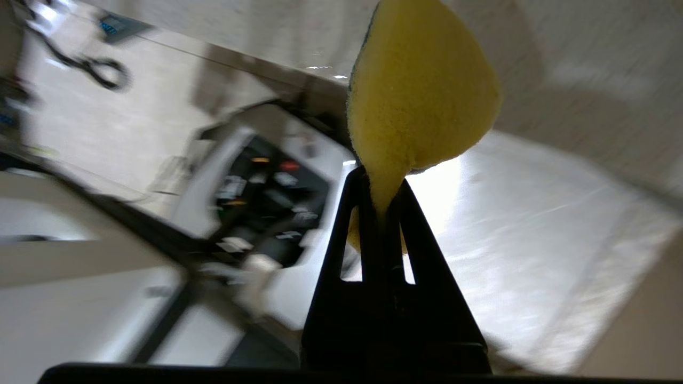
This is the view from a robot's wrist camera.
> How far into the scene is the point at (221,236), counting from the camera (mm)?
900mm
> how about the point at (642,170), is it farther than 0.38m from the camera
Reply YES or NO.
NO
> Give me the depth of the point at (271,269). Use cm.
104.2cm
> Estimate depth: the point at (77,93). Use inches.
49.9in
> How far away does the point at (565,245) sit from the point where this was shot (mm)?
850mm
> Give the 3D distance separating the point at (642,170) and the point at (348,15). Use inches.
7.4in
